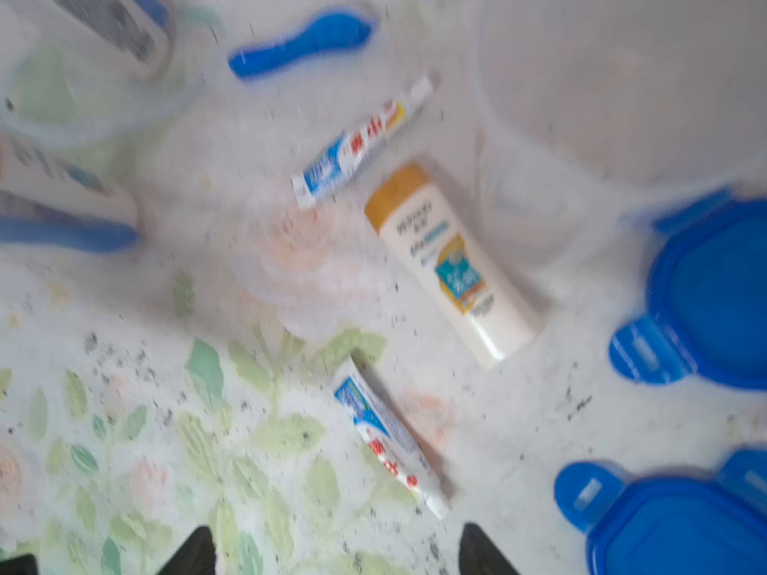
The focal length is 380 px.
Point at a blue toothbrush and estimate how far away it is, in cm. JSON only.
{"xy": [300, 45], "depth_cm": 26.3}
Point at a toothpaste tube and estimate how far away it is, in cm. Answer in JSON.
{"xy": [388, 436], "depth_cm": 23.5}
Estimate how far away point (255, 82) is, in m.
0.287
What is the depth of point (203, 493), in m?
0.294
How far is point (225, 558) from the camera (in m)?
0.287
